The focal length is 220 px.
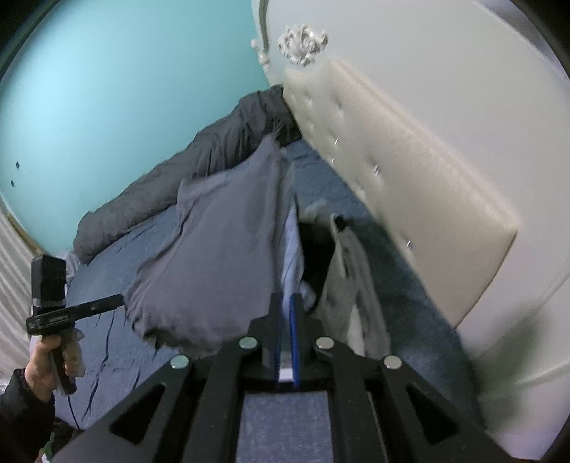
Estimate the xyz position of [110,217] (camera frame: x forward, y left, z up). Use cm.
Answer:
(104.3, 109.2, 16.4)

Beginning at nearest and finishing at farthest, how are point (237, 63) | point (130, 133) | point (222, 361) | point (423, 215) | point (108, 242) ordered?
point (222, 361)
point (423, 215)
point (237, 63)
point (130, 133)
point (108, 242)

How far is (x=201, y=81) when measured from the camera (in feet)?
2.93

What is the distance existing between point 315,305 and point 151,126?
1376 mm

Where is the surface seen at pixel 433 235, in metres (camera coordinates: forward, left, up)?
(0.230, -0.186, 0.010)

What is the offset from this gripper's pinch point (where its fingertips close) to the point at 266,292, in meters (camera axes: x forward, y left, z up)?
(0.016, 0.014, 0.004)

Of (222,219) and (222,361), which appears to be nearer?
(222,361)

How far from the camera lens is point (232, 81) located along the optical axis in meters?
0.93

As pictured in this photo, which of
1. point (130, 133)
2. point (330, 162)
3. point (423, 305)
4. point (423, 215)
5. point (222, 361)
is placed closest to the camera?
point (222, 361)

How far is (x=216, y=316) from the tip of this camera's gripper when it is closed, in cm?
6.5

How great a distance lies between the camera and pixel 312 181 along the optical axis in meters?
0.63

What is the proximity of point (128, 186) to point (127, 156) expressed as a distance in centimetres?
20.6

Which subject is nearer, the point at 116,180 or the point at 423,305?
the point at 423,305

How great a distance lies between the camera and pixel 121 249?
0.98 m

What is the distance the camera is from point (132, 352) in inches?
19.70

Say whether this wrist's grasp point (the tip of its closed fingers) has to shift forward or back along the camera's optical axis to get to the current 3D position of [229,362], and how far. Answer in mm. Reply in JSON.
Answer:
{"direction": "back", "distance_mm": 60}

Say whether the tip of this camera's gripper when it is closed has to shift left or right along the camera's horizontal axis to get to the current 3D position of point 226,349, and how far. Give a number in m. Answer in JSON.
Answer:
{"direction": "left", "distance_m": 0.024}

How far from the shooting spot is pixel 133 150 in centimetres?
104.7

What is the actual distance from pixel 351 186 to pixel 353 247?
7.81 inches

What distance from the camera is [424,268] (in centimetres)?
28.5

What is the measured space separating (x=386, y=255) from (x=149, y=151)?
1385mm

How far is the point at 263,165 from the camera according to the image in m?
0.24

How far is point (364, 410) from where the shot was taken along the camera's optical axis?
0.04m

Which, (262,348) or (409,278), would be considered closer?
(262,348)

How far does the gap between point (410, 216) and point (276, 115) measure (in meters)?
0.74

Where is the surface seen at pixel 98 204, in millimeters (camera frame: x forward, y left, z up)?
(1190, 1415, 298)

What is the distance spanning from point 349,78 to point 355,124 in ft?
0.28
